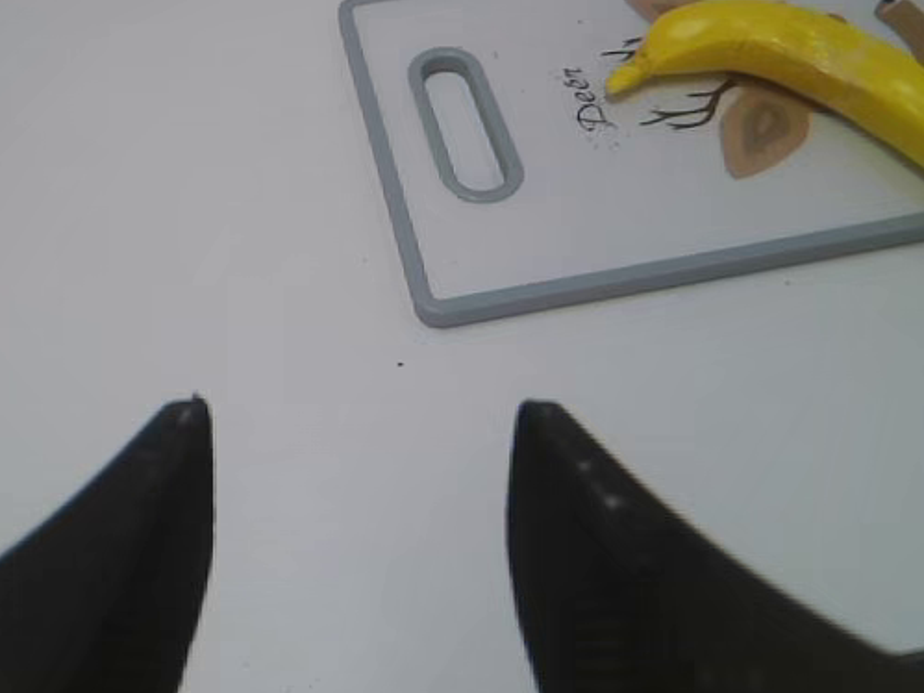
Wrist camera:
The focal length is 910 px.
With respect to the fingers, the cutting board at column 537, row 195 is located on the right.
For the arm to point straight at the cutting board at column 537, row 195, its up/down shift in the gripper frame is 6 centimeters down.
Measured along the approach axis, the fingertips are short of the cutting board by 30 centimeters.
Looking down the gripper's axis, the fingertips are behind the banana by 33 centimeters.
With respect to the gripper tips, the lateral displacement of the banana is 22 centimeters to the right.
